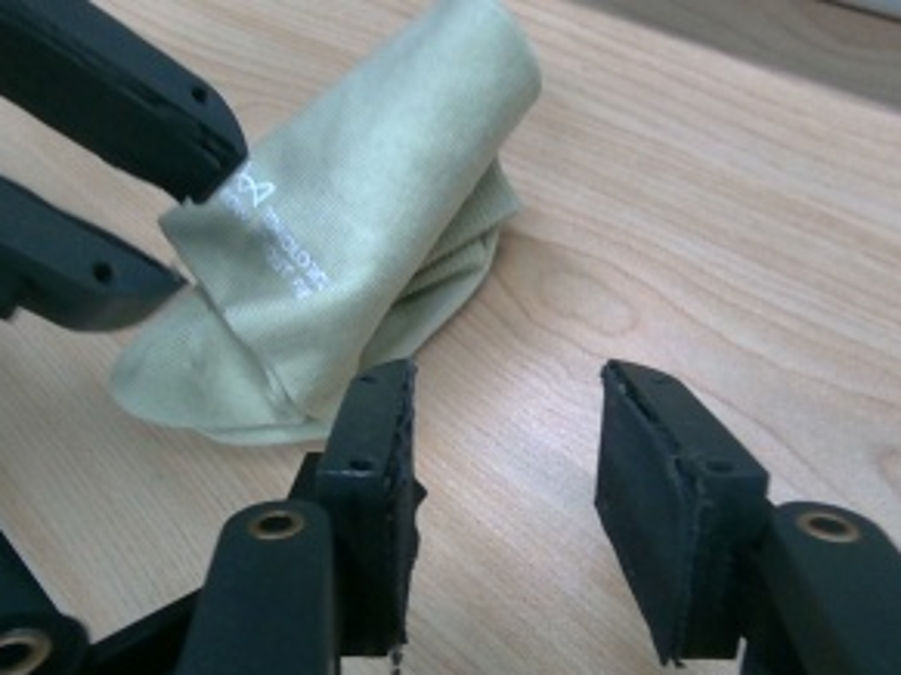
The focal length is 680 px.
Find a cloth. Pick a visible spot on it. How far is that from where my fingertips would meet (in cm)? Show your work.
Where the fingertips would meet: pixel (504, 410), depth ~ 11.2 cm
Cloth: pixel (339, 243), depth ~ 12.6 cm
Forward = object depth - fingertip depth = 12.6 - 11.2 = 1.4 cm
Right of the fingertips ~ -3.0 cm
Down from the fingertips ~ -3.0 cm
Distance = sqrt(forward**2 + right**2 + down**2) = sqrt(1.4**2 + (-3.0)**2 + (-3.0)**2) = 4.5 cm
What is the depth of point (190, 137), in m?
0.104
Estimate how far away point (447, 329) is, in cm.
16.0
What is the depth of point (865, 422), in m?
0.129
